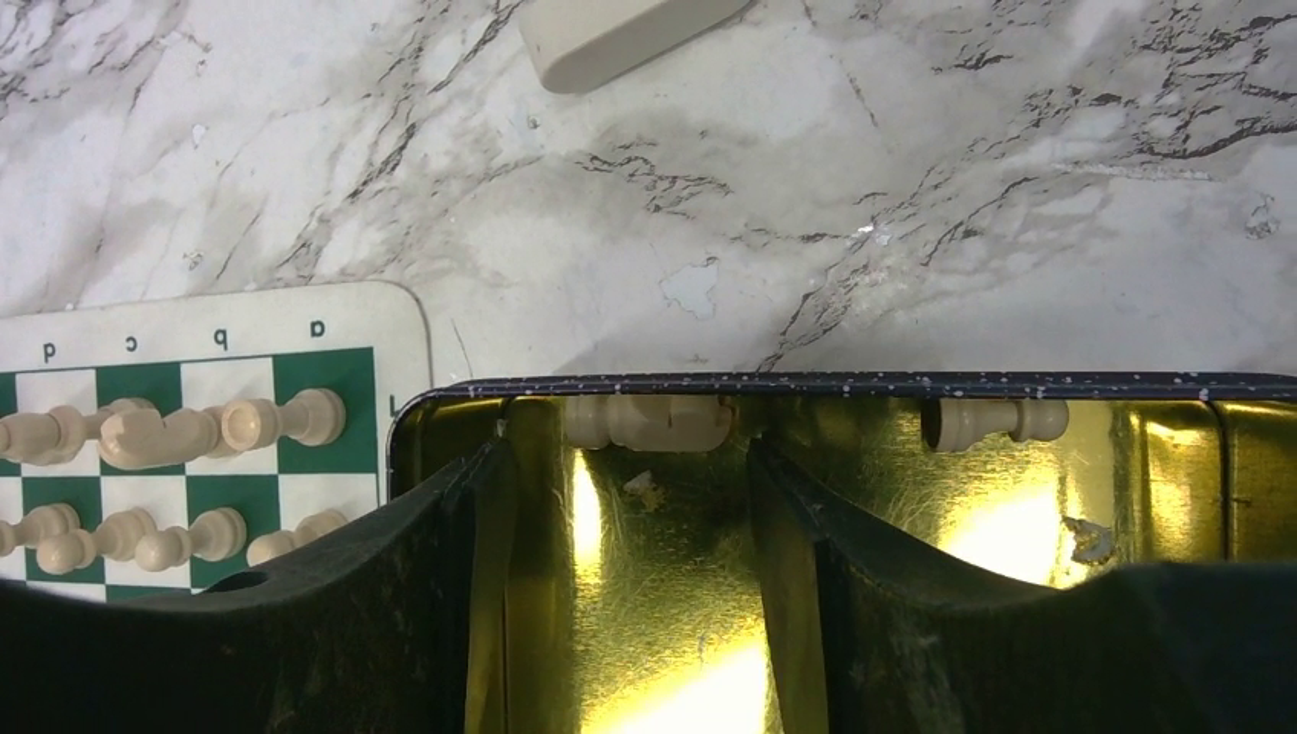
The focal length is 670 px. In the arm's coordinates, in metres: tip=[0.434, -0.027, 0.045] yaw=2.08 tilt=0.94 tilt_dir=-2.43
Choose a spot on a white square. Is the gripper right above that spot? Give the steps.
White square: at (222, 381)
Where the gripper would land: (639, 451)
Offset right in the picture ≈ -0.143 m
Offset up in the picture ≈ 0.018 m
Picture right, in the arm's axes = (cos(yaw), sin(yaw)) = (cos(2.08), sin(2.08)) = (-0.487, 0.873)
Picture up, in the arm's axes = (-sin(yaw), cos(yaw)) = (-0.873, -0.487)
Move = offset right × picture right + offset up × picture up = -0.143 × (-0.487, 0.873) + 0.018 × (-0.873, -0.487) = (0.054, -0.134) m
New position = tip + move = (0.434, -0.027) + (0.054, -0.134) = (0.488, -0.161) m
Distance to move = √(0.054² + (-0.134)²) = 0.144 m
Lined up (within 0.02 m)? 0.144 ≥ 0.02, so no
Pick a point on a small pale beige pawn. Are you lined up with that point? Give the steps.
Small pale beige pawn: at (69, 551)
Where the gripper would land: (639, 451)
Offset right in the picture ≈ -0.176 m
Offset up in the picture ≈ -0.032 m
Picture right, in the arm's axes = (cos(yaw), sin(yaw)) = (cos(2.08), sin(2.08)) = (-0.487, 0.873)
Picture up, in the arm's axes = (-sin(yaw), cos(yaw)) = (-0.873, -0.487)
Move = offset right × picture right + offset up × picture up = -0.176 × (-0.487, 0.873) + (-0.032) × (-0.873, -0.487) = (0.114, -0.138) m
New position = tip + move = (0.434, -0.027) + (0.114, -0.138) = (0.548, -0.165) m
Distance to move = √(0.114² + (-0.138)²) = 0.179 m
Lined up (within 0.02 m)? 0.179 ≥ 0.02, so no
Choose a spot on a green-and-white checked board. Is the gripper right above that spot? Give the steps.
Green-and-white checked board: at (191, 352)
Where the gripper would land: (639, 451)
Offset right in the picture ≈ -0.156 m
Offset up in the picture ≈ 0.029 m
Picture right, in the arm's axes = (cos(yaw), sin(yaw)) = (cos(2.08), sin(2.08)) = (-0.487, 0.873)
Picture up, in the arm's axes = (-sin(yaw), cos(yaw)) = (-0.873, -0.487)
Move = offset right × picture right + offset up × picture up = -0.156 × (-0.487, 0.873) + 0.029 × (-0.873, -0.487) = (0.051, -0.150) m
New position = tip + move = (0.434, -0.027) + (0.051, -0.150) = (0.485, -0.177) m
Distance to move = √(0.051² + (-0.150)²) = 0.158 m
Lined up (within 0.02 m)? 0.158 ≥ 0.02, so no
